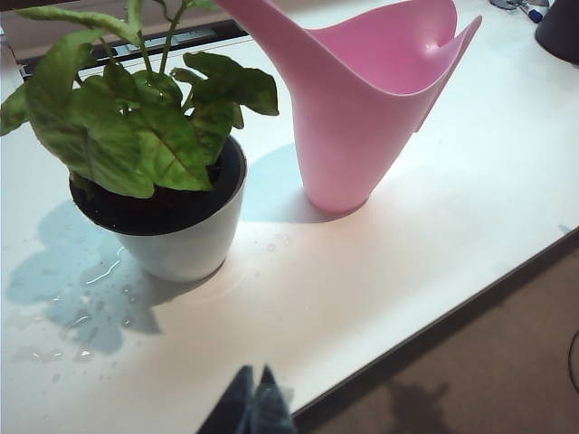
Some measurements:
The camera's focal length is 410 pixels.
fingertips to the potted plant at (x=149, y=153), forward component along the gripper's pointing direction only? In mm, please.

Approximately 163 mm.

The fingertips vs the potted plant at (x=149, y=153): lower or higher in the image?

In the image, the fingertips appear lower than the potted plant at (x=149, y=153).

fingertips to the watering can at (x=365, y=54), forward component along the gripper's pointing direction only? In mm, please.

Approximately 351 mm.

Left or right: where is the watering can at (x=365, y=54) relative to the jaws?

The answer is right.

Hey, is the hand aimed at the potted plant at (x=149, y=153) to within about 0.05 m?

No.

